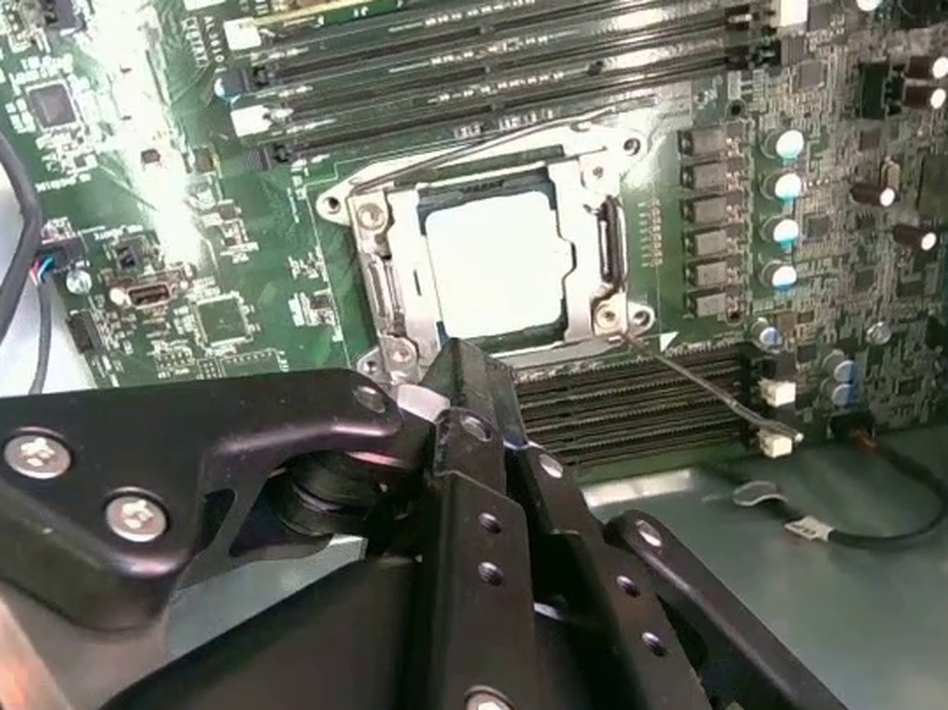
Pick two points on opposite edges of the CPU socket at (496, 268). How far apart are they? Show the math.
True size ≈ 7.3 cm
Edges: (476, 146), (513, 363)
Size in the image = √((513 − 476)² + (363 − 146)²) = 220 px
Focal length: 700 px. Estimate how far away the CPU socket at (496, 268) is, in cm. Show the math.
Distance from the camera = focal length × true size ÷ size in the image = 700 × 7.3 ÷ 220 = 23.2 cm
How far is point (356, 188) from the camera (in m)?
0.215
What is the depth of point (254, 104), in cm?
19.4
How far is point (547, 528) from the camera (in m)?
0.111
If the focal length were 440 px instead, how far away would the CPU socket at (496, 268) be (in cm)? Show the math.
Distance from the camera = focal length × true size ÷ size in the image = 440 × 7.3 ÷ 220 = 14.6 cm
